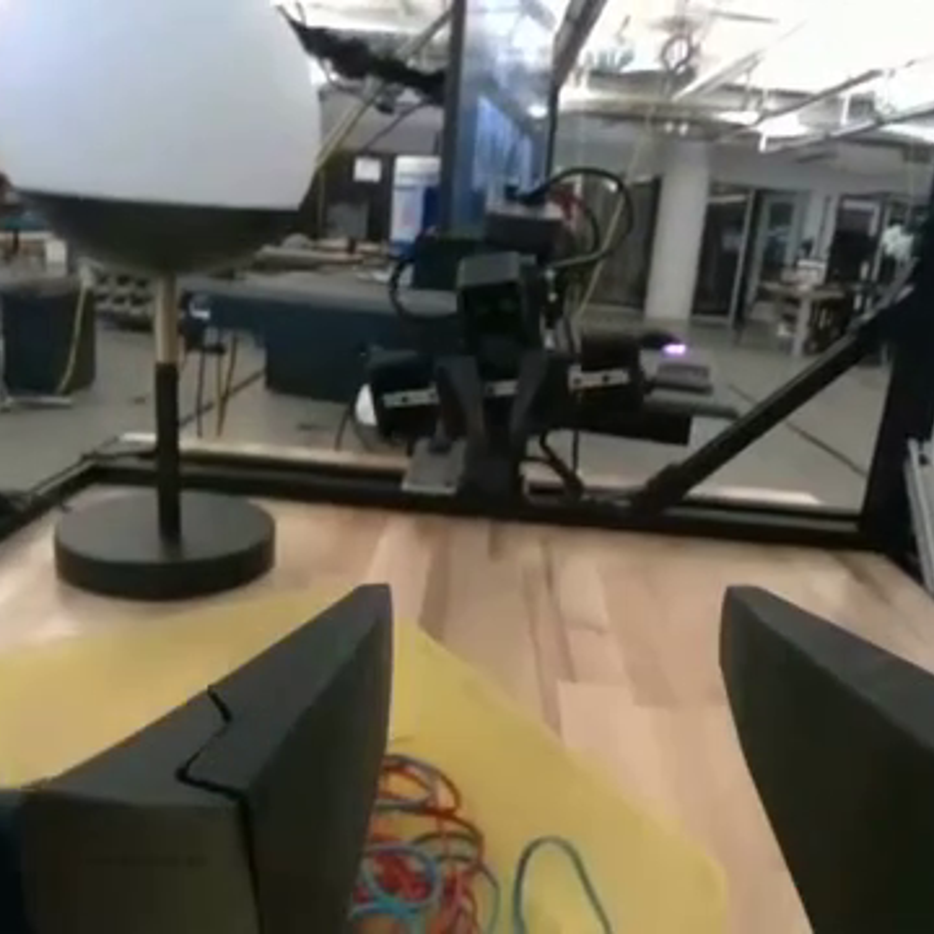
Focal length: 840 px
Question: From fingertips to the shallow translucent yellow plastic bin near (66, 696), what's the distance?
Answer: 31.7 cm

